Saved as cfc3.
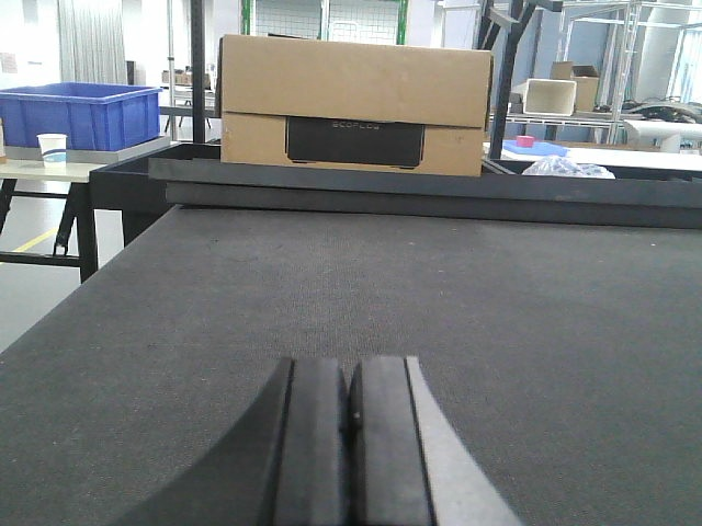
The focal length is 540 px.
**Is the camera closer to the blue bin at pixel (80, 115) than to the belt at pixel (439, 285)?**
nope

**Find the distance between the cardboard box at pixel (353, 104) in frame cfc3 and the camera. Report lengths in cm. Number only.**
91.8

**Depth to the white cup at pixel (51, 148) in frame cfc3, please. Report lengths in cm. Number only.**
136.5

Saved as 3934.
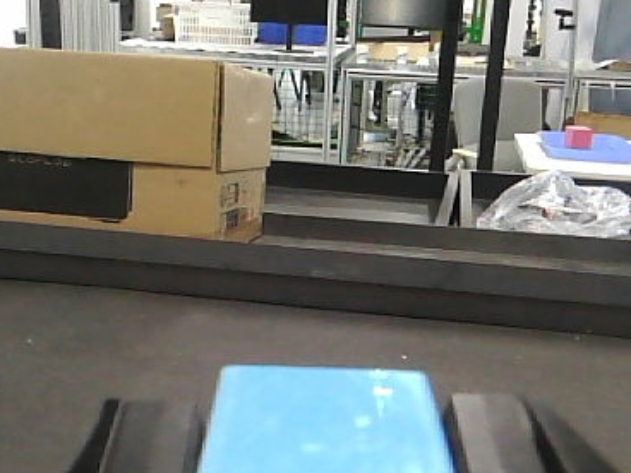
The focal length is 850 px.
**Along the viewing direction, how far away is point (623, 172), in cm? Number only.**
199.9

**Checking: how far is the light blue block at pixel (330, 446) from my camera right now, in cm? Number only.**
9.9

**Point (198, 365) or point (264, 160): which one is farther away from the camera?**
point (264, 160)

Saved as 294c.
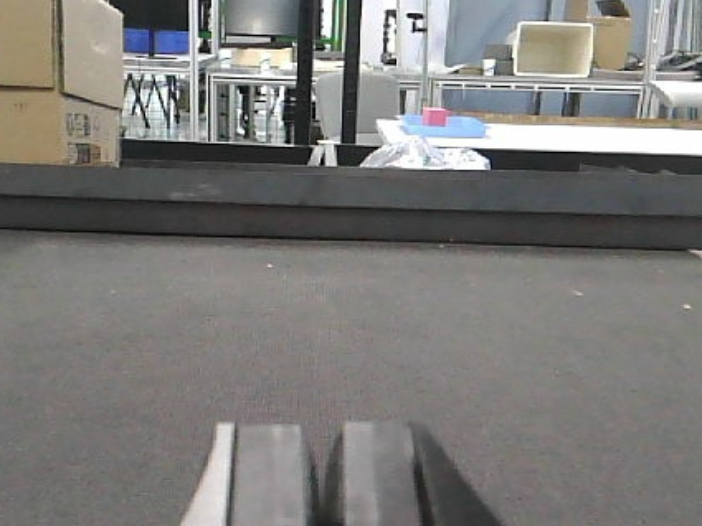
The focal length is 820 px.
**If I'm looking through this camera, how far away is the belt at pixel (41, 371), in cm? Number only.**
56.2

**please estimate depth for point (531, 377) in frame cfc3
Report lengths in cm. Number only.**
45.0

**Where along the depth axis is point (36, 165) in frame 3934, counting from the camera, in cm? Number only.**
105.2

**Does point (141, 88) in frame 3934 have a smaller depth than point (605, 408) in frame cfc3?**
nope

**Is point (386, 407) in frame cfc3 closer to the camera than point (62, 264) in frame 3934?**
yep

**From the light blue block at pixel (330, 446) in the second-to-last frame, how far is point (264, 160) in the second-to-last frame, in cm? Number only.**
106.8

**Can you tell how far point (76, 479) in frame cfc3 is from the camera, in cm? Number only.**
31.8

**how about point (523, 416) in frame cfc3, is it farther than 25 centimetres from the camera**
yep

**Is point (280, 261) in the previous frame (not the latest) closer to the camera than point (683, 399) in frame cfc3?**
nope

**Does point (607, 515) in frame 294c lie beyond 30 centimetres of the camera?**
yep

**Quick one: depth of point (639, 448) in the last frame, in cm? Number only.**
50.4

